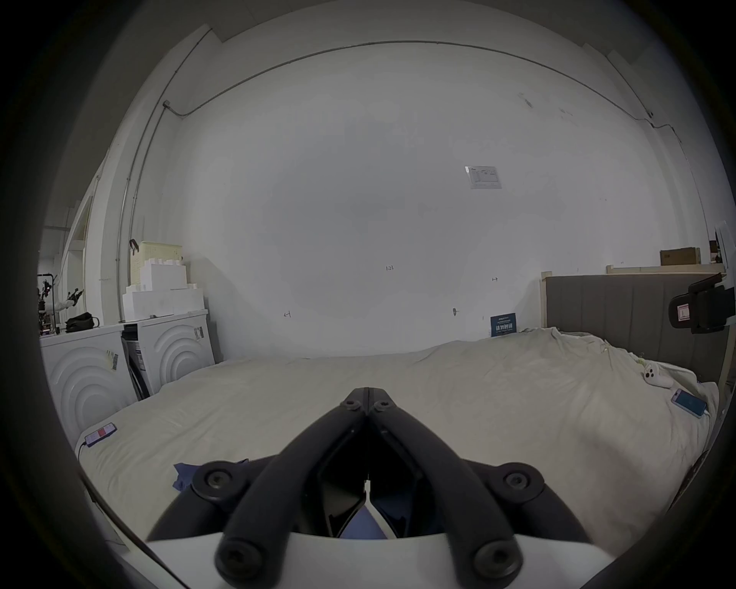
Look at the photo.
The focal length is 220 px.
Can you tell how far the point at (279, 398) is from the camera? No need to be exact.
684 millimetres
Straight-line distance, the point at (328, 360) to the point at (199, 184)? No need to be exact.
1785 millimetres
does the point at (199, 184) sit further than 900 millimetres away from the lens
Yes
